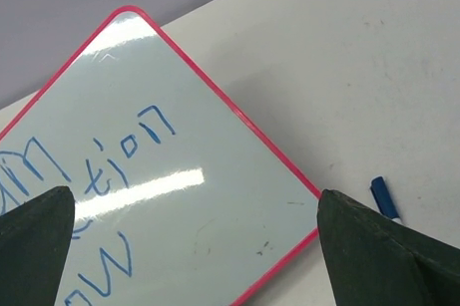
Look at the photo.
**Question:** Sideways adjustment for the marker near 382,197?
**Answer:** 16.3 cm right

**Question:** Sideways adjustment for the whiteboard near 223,224?
**Answer:** 2.1 cm right

